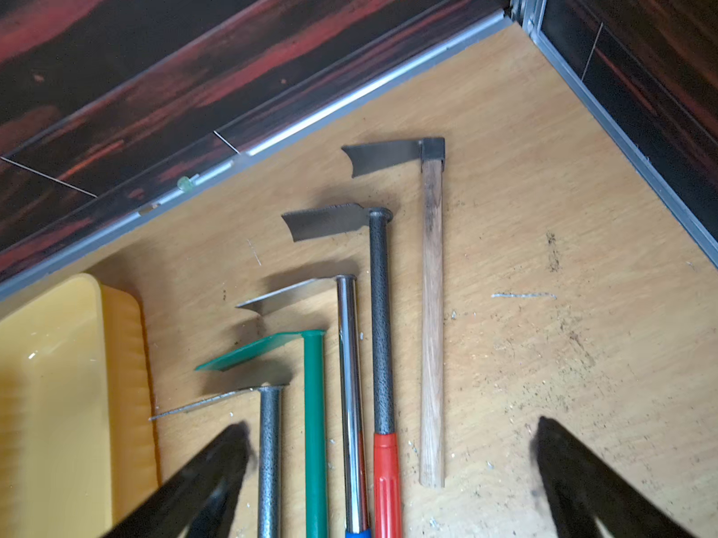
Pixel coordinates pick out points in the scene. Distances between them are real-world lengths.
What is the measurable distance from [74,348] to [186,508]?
0.579m

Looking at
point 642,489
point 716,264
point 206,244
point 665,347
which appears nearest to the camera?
point 642,489

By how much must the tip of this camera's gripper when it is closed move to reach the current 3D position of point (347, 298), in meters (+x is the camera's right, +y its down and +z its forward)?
(-0.020, -0.018, 0.260)

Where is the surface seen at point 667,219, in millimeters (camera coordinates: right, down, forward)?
(327, -49, 290)

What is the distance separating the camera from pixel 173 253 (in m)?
0.497

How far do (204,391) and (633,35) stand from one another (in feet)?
2.121

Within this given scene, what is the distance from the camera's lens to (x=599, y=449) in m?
0.259

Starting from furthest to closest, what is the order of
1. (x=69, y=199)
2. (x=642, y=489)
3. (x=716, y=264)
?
(x=69, y=199), (x=716, y=264), (x=642, y=489)

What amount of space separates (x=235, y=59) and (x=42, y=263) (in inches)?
20.30

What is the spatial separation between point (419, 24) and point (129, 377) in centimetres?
59.4

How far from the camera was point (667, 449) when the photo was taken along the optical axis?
0.243 meters

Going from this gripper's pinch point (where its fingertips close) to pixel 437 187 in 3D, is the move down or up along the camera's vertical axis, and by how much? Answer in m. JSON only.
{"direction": "up", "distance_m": 0.142}

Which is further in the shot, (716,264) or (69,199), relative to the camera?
(69,199)

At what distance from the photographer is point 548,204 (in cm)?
33.4

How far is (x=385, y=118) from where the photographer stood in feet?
1.453

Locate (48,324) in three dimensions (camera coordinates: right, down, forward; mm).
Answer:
(-460, 77, 492)

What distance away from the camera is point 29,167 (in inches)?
17.74

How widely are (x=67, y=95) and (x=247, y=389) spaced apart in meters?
0.389

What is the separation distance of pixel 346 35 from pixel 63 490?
2.234ft

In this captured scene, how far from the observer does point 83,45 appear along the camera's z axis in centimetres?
34.7

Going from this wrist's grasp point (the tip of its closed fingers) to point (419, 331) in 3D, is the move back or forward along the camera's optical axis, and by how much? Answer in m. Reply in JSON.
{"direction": "forward", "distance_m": 0.247}

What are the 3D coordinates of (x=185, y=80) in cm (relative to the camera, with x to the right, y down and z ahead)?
(-22.3, -22.8, 41.0)

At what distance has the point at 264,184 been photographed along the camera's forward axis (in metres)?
0.479

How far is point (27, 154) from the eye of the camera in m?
0.434

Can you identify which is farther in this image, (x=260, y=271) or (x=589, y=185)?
(x=260, y=271)

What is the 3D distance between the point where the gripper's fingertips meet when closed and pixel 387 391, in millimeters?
232

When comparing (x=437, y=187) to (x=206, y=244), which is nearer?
(x=437, y=187)
